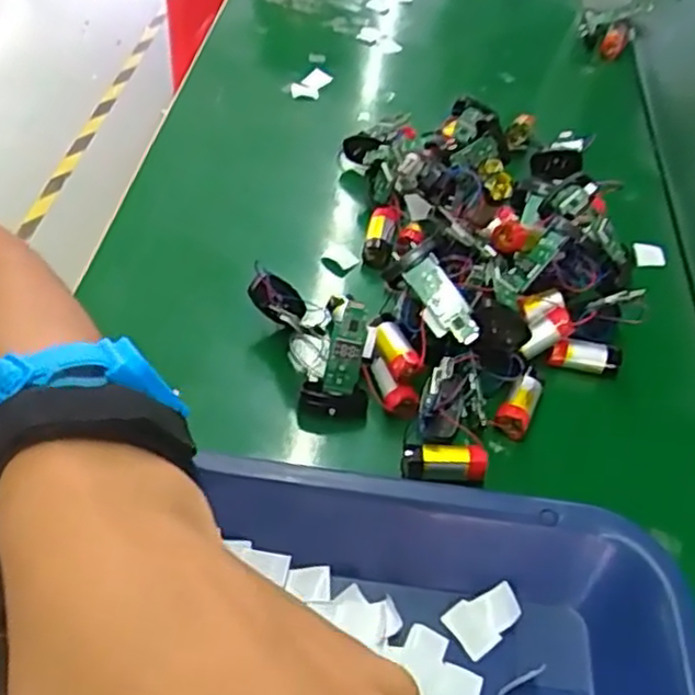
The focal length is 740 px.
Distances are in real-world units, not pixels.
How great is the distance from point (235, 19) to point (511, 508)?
0.482 meters

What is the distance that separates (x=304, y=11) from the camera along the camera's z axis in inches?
24.52

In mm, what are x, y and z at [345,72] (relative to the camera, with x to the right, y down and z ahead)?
(-1, -204, 551)

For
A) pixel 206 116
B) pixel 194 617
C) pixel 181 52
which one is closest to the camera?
pixel 194 617

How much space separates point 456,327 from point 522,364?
0.156 feet

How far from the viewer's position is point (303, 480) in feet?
0.951

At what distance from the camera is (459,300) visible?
0.339m

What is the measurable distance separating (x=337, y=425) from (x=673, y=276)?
227 millimetres

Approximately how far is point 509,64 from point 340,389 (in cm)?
36.2

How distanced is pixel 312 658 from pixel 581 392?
0.882 feet

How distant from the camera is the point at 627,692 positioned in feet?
0.899

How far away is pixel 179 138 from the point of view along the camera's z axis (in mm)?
487

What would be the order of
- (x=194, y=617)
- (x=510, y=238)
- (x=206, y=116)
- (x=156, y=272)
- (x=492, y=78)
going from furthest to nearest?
(x=492, y=78)
(x=206, y=116)
(x=156, y=272)
(x=510, y=238)
(x=194, y=617)

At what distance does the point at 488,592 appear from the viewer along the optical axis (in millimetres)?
294

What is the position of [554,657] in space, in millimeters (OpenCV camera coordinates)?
(80, 119, 285)

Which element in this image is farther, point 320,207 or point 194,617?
point 320,207

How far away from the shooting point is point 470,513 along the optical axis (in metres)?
0.290

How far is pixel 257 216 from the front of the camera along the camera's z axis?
452 millimetres

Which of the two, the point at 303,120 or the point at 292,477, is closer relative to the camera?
the point at 292,477

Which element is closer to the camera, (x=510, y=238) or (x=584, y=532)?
(x=584, y=532)

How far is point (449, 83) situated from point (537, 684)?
0.447 m

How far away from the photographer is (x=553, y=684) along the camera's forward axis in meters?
0.277

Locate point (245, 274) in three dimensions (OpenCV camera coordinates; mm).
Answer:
(-60, -43, 433)
